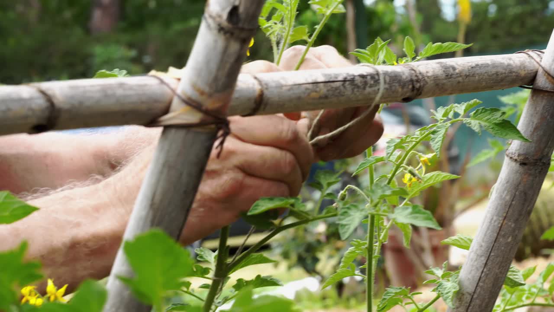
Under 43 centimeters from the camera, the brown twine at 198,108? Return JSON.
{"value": false}
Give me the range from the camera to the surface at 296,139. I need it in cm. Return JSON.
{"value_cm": 91.4}
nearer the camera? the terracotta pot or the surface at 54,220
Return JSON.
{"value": "surface at 54,220"}
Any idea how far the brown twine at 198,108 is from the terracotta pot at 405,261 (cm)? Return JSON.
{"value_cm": 265.6}
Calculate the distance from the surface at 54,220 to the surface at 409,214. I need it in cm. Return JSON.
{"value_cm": 39.8}
